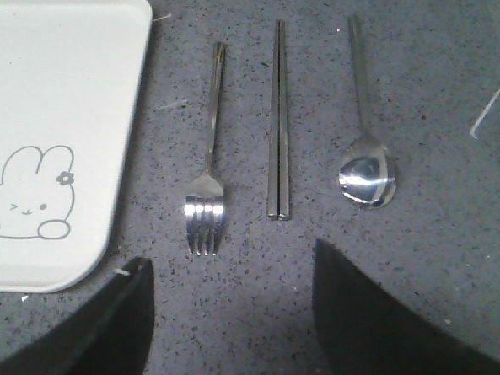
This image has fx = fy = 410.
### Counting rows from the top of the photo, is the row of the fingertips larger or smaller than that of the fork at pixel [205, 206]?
Larger

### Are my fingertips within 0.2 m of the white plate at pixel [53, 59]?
No

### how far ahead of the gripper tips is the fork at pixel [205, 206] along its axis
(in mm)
146 mm

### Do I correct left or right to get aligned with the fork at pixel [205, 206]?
Left

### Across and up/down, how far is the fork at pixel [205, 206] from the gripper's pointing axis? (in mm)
Left by 19 mm, down by 44 mm

